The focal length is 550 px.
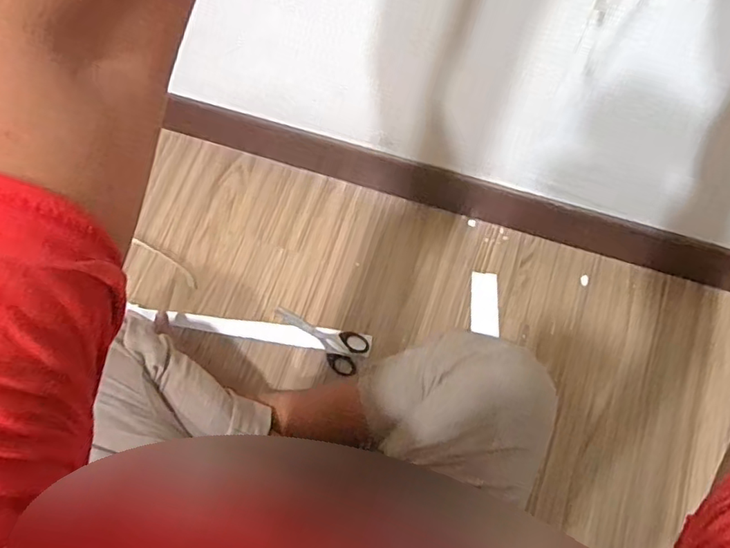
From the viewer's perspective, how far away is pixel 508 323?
0.812 meters

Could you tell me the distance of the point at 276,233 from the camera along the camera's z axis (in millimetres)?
886

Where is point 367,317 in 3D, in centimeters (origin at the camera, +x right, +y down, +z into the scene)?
(0.4, 6.6, 82.9)

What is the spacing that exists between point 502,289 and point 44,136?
0.735 meters

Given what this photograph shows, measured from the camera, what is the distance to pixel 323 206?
899mm

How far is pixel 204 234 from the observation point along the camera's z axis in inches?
34.91

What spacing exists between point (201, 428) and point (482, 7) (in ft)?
1.739

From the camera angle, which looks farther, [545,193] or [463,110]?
[545,193]

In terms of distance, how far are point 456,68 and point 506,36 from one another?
75 millimetres

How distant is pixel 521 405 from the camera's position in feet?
1.937

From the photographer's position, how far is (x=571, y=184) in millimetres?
721

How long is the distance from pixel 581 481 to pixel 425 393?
0.299 meters

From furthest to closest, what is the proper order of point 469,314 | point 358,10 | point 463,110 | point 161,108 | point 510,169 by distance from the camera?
point 469,314 > point 510,169 > point 463,110 > point 358,10 > point 161,108

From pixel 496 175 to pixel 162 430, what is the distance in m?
0.536

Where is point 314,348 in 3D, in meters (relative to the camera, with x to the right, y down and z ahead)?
(-0.075, 0.111, 0.809)

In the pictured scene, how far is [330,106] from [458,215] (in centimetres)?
28.0

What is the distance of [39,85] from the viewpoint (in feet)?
0.543

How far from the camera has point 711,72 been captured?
1.601ft

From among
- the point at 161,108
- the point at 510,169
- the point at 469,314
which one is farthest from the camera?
the point at 469,314

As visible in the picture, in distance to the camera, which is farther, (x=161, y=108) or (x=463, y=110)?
(x=463, y=110)

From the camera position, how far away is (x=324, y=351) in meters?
0.808

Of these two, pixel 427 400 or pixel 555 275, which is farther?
pixel 555 275

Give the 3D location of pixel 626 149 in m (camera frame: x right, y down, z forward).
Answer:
(0.295, -0.140, 0.617)
